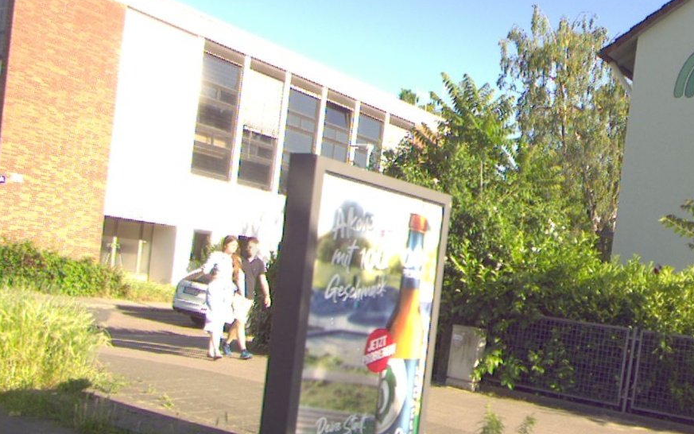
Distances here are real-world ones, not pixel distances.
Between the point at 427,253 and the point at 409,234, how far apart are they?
0.23 m

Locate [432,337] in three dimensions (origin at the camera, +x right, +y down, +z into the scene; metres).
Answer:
(0.57, 0.77, 5.19)

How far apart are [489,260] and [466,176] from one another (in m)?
1.77

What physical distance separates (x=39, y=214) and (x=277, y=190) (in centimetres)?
1008

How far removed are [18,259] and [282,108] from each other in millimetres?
14934

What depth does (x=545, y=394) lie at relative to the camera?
972cm

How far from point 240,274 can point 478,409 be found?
4385mm

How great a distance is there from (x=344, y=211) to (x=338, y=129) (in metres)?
33.6

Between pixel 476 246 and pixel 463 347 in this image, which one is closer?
pixel 463 347

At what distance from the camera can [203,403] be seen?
7.59 m

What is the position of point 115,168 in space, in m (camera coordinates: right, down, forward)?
(-7.82, -1.48, 30.03)

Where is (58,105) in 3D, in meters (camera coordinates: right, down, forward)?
(-9.01, -3.33, 28.41)

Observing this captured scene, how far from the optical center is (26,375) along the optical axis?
24.4ft

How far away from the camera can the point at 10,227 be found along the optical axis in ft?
89.8

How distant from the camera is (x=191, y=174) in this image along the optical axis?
106 feet

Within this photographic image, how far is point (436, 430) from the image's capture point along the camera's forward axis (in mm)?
7108

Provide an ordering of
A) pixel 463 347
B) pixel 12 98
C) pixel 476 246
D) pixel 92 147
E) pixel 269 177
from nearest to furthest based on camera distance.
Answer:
1. pixel 463 347
2. pixel 476 246
3. pixel 12 98
4. pixel 92 147
5. pixel 269 177

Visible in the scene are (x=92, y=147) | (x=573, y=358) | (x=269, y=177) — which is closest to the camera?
(x=573, y=358)

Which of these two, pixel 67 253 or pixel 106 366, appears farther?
pixel 67 253

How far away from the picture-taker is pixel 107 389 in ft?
25.7

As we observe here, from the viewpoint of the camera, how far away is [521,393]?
9.53m

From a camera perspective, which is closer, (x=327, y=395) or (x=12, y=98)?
(x=327, y=395)

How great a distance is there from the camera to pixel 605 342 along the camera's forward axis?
912cm
